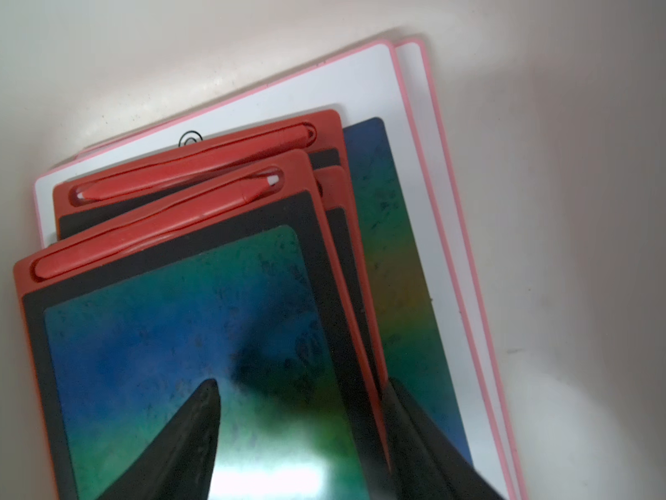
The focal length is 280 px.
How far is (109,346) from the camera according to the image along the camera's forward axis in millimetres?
106

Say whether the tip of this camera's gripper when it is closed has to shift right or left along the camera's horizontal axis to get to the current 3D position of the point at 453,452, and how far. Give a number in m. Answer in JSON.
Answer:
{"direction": "right", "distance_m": 0.038}

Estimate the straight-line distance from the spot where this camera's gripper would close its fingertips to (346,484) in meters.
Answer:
0.030

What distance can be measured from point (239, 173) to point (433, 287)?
0.090m

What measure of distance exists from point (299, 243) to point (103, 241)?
83 millimetres

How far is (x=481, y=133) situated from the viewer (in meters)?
0.118

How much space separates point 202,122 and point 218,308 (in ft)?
0.247

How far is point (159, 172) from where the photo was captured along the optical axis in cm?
11.0

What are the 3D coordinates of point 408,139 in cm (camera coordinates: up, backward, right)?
(4.2, -11.7, 3.0)

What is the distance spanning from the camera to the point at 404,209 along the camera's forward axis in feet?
0.379

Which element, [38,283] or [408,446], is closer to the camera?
[408,446]

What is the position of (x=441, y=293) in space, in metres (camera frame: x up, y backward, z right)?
(-0.017, -0.123, 0.044)

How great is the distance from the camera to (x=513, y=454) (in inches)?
5.00

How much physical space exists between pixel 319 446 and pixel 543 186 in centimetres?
12.5

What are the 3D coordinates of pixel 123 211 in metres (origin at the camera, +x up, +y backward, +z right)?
(0.016, -0.110, -0.090)

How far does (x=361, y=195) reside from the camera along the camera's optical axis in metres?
0.113

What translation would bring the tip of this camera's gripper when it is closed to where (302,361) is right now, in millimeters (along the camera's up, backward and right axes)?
(11, -4, -1)

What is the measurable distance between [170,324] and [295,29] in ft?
0.413

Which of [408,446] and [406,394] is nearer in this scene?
[408,446]

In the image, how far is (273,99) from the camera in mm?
115

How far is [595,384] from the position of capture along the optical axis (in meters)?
0.126

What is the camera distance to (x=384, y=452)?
0.076 metres

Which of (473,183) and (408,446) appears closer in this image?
(408,446)

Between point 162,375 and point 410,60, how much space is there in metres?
0.154

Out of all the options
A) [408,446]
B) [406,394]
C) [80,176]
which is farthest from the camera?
[80,176]

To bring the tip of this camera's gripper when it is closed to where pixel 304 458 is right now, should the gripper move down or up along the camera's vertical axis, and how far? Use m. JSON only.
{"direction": "down", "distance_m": 0.021}

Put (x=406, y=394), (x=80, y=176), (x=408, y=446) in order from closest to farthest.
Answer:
(x=408, y=446) → (x=406, y=394) → (x=80, y=176)
